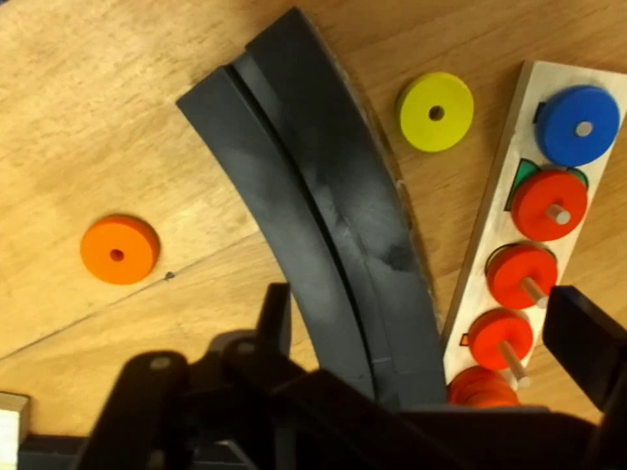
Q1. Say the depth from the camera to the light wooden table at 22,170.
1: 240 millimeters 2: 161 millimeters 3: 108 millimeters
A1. 1

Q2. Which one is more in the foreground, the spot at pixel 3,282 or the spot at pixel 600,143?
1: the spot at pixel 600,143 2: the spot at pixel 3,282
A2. 1

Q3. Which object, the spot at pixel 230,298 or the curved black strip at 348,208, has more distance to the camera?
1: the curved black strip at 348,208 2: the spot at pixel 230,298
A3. 2

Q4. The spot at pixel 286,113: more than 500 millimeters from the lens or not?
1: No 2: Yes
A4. 1

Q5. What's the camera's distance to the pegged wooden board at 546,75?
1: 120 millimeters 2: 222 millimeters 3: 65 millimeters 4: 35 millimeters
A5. 2

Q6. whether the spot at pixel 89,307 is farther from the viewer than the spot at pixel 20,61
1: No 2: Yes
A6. 2

